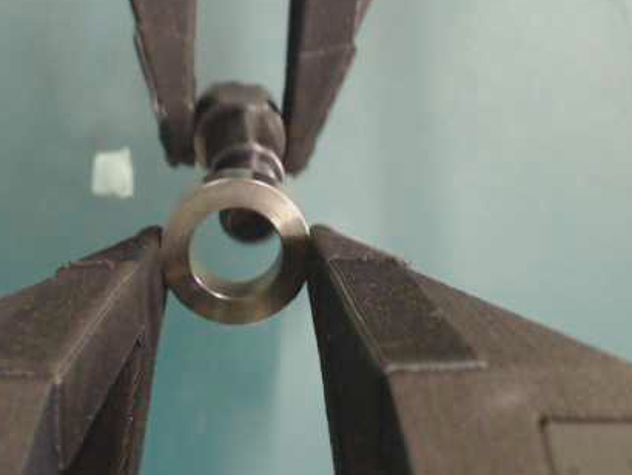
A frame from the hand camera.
> Guess how far point (26, 213) is from the lens.
(A) 0.24 m
(B) 0.52 m
(C) 0.35 m
A
> What's the straight distance from point (174, 125) over to point (26, 213)?
(A) 0.05 m
(B) 0.03 m
(C) 0.09 m
C
> how far point (621, 3) from point (552, 185)
(A) 0.08 m
(B) 0.13 m
A
> What's the depth to point (621, 3)?
(A) 0.33 m
(B) 0.16 m
A
> Determine whether point (174, 125) is located at a distance greater than 0.35 m from the camera.
(A) Yes
(B) No
B
> Which of point (552, 185) or point (540, 471) is the shorter distance from the camera?
(A) point (540, 471)
(B) point (552, 185)
A
> Work out how far point (273, 26) is from the camera's viewpoint.
(A) 0.56 m
(B) 0.40 m
(C) 0.20 m
(D) 0.29 m
D
> If I'm looking through this camera, how far away is point (480, 272)?
(A) 0.27 m
(B) 0.13 m
A
